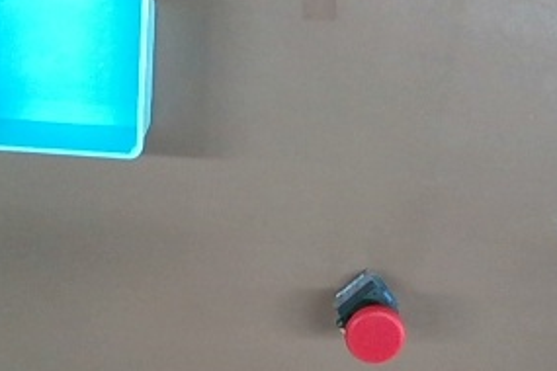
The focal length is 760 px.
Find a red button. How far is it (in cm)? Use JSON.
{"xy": [376, 330], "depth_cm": 48.8}
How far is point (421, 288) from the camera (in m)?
0.56
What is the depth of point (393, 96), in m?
0.54
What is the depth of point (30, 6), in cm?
50.7
